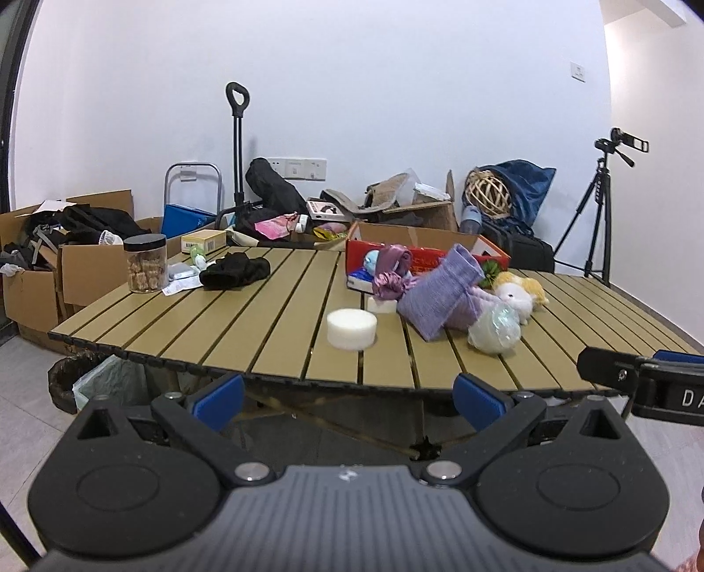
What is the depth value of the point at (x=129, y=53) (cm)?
106.3 cm

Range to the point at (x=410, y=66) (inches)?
44.7 in

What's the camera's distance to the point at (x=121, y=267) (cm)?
78.6 cm

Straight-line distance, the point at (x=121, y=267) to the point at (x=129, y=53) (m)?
1.314 m

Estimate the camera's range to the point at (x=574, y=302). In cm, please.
60.4 cm

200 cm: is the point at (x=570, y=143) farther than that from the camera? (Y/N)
N

